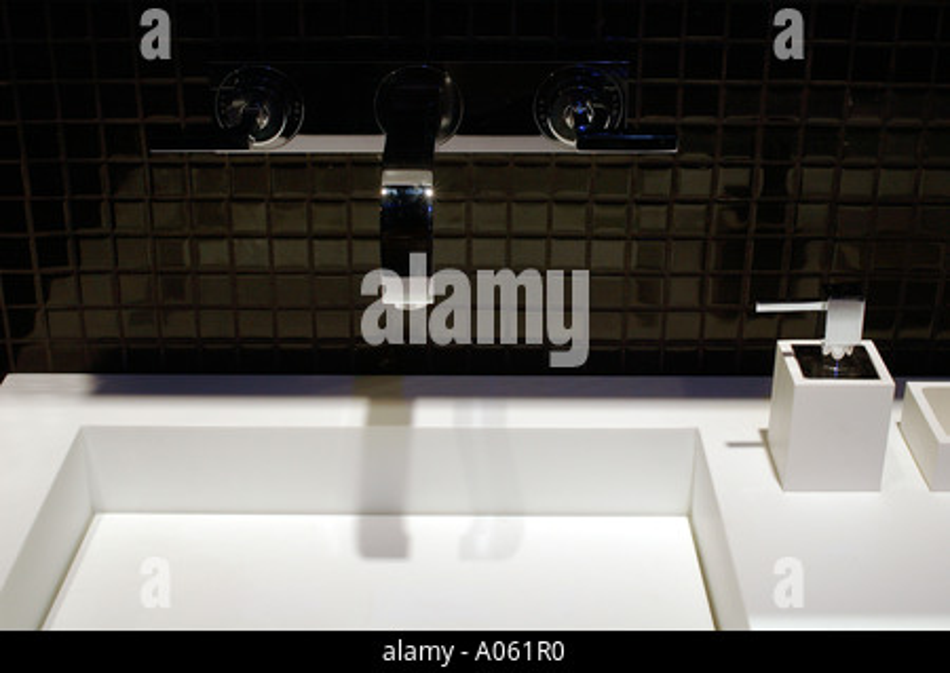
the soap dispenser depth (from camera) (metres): 1.20
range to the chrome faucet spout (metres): 1.14
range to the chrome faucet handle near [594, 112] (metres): 1.24
